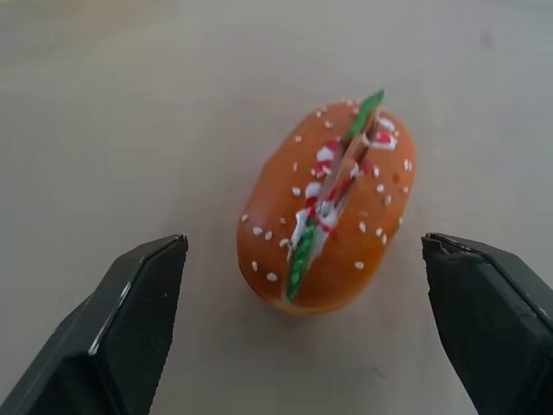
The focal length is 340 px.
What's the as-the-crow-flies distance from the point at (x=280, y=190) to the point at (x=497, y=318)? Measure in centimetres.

6.1 centimetres

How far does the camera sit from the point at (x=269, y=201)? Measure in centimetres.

10.3 centimetres from the camera.

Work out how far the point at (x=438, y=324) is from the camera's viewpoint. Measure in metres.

Close to 0.087 metres.

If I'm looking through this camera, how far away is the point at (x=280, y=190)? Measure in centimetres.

Roughly 10.2 centimetres from the viewpoint.

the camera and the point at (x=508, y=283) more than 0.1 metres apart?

No.

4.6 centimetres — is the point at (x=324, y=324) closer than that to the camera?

No.

